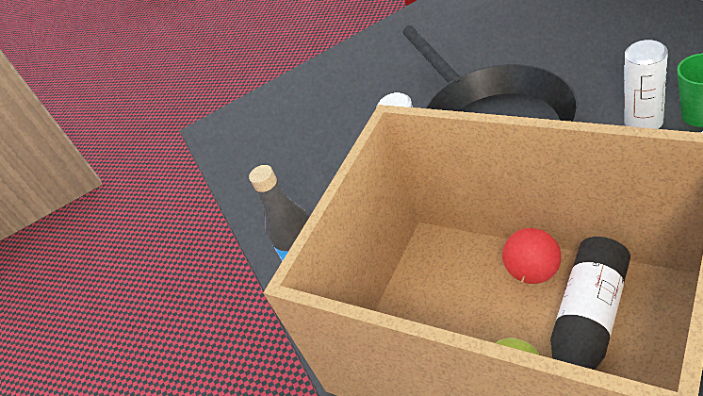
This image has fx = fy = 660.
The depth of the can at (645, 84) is 919mm.
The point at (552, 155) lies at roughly 767mm from the camera.
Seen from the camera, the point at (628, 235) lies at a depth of 813mm.
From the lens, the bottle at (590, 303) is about 757mm away.
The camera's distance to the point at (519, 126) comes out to 755mm.
